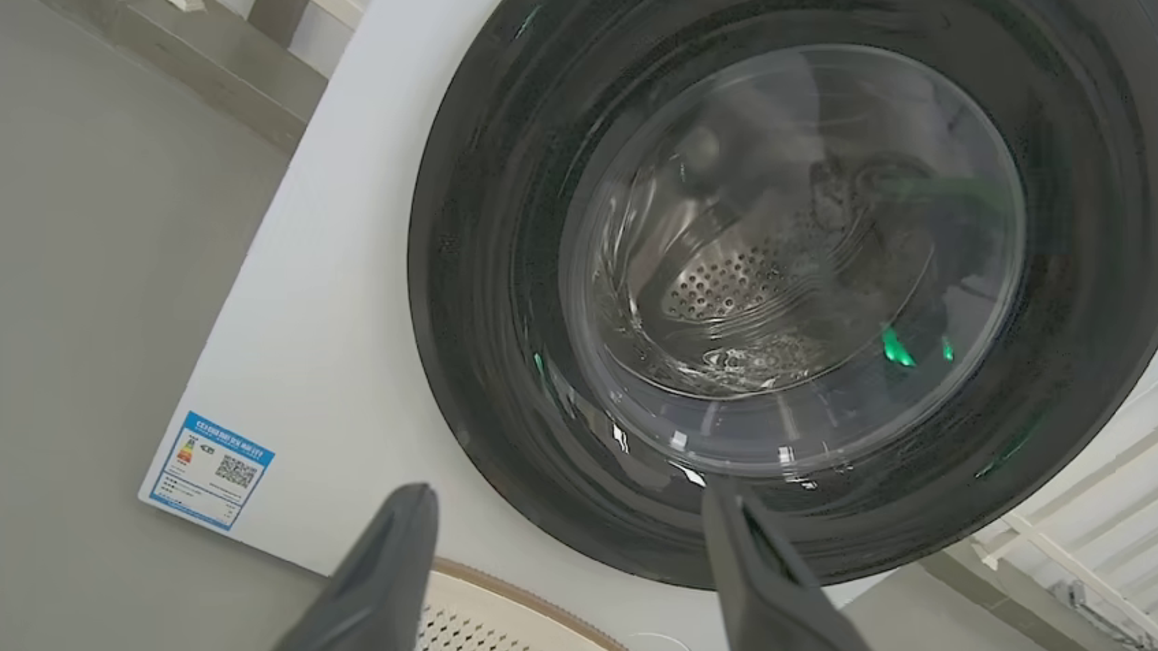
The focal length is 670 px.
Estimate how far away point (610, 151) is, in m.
0.39
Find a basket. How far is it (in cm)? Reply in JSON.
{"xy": [496, 638], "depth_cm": 56.8}
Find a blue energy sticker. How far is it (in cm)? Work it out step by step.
Position in the image: (216, 462)
Opposite edges: (168, 453), (251, 494)
Apparent size = √((251 - 168)² + (494 - 453)²) = 93 px
True size ≈ 6.6 cm
Distance = focal length × true size / apparent size = 670 × 6.6 / 93 = 47.5 cm
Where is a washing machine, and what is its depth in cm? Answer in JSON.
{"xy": [775, 200], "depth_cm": 44.4}
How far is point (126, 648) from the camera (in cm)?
45.9
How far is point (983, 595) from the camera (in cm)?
165.7
